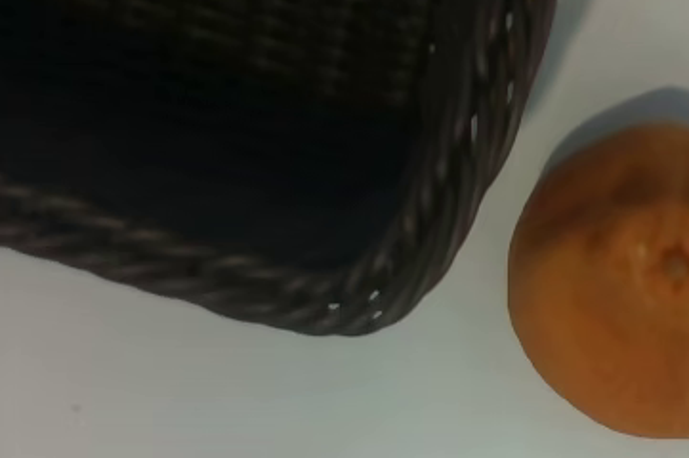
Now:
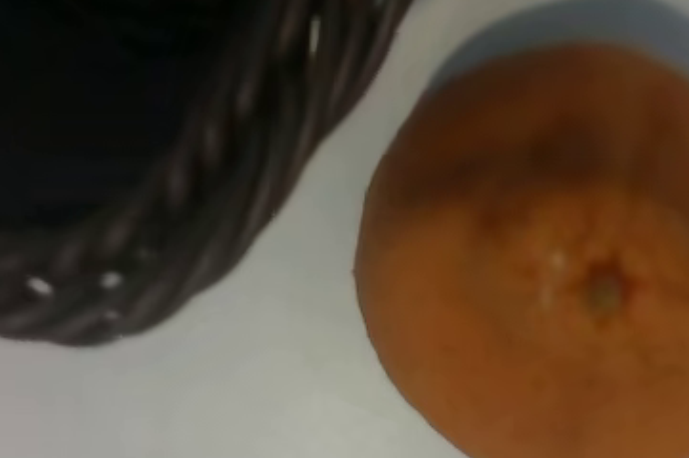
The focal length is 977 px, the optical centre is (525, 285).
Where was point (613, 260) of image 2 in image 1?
[678, 246]
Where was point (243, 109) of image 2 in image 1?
[441, 176]
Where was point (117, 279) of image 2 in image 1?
[376, 294]
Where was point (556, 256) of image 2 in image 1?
[640, 249]
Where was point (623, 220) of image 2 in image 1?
[680, 220]
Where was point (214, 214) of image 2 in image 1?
[431, 240]
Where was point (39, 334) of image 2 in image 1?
[335, 332]
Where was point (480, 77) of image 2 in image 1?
[573, 157]
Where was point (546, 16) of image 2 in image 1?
[612, 112]
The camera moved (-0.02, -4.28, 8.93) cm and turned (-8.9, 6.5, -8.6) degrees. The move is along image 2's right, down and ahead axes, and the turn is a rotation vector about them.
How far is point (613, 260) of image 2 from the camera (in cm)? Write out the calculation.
In image 1: (678, 246)
Lens distortion: small
With the camera's turn undone = (678, 246) rotated by (8.9, -6.5, 8.6) degrees = (583, 109)
Disparity in y = 109 - 260 = -151 px
Pixels from centre = 109 - 285 = -176 px
Depth = (focal length * move down - pixels from centre * move ahead) / disparity = (977 * (-4.28) - (-176) * 8.93) / (-151) = (-4181.56 - (-1571.68)) / (-151) = -2609.88 / (-151) = 17.3 cm
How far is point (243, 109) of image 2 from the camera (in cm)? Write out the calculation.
In image 1: (441, 176)
Lens distortion: small
With the camera's turn undone = (441, 176) rotated by (8.9, -6.5, 8.6) degrees = (353, -5)
Disparity in y = -5 - 109 = -114 px
Pixels from centre = -5 - 285 = -290 px
Depth = (focal length * move down - pixels from centre * move ahead) / disparity = (977 * (-4.28) - (-290) * 8.93) / (-114) = (-4181.56 - (-2589.7)) / (-114) = -1591.86 / (-114) = 14.0 cm
